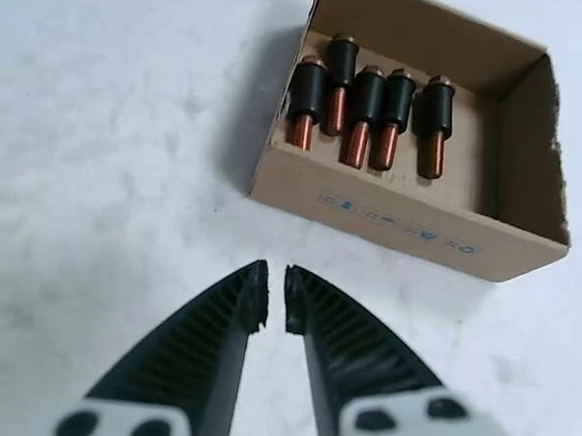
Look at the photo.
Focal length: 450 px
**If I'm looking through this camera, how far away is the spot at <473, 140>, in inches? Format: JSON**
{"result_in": 11.3}

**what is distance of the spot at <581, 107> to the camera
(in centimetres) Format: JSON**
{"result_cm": 33.4}

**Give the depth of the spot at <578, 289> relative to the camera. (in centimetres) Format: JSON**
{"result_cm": 25.8}

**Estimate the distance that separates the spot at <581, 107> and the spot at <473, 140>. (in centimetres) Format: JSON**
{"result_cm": 11.5}

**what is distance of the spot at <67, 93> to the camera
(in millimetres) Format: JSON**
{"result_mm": 247}

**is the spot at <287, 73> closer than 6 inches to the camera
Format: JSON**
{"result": false}

